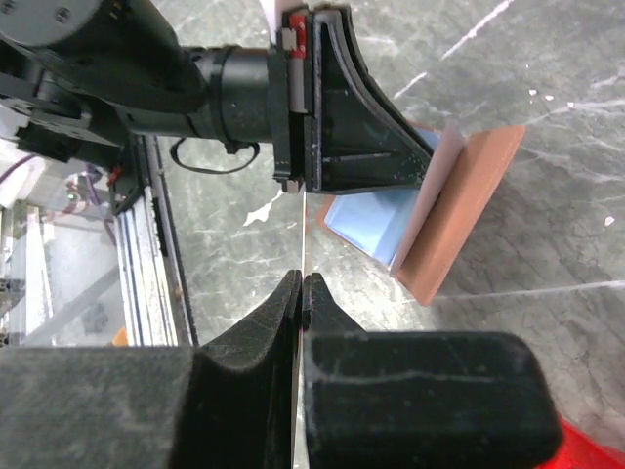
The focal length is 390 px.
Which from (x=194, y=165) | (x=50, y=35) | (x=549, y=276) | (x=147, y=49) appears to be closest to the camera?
(x=50, y=35)

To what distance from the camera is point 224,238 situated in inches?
15.65

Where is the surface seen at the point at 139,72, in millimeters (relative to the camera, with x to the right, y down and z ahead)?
(-89, -78, 187)

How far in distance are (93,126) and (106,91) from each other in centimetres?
6.7

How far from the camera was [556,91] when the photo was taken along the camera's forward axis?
0.235 meters

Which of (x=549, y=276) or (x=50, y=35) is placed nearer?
(x=50, y=35)

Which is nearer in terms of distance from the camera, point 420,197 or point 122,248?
point 420,197

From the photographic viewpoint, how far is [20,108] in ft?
0.821

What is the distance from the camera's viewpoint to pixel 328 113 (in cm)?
21.9

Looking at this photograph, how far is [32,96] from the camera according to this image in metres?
0.230

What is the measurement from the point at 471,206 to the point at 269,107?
12.2 centimetres

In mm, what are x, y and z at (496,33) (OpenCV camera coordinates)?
(123, -138, 265)

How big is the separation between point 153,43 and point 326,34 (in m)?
0.084

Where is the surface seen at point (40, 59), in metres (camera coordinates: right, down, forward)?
(-0.120, -0.074, 0.162)

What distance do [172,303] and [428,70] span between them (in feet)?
1.157

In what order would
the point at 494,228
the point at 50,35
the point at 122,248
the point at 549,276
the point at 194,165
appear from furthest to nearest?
the point at 122,248
the point at 194,165
the point at 494,228
the point at 549,276
the point at 50,35

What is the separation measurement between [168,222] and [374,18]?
12.82 inches

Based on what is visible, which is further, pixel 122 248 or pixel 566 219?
pixel 122 248

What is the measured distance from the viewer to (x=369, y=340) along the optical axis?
0.038 metres

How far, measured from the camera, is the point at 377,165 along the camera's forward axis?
0.239 meters

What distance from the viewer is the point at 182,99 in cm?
21.4

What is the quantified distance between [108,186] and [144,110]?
39.8cm

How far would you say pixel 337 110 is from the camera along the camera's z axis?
22.2 cm
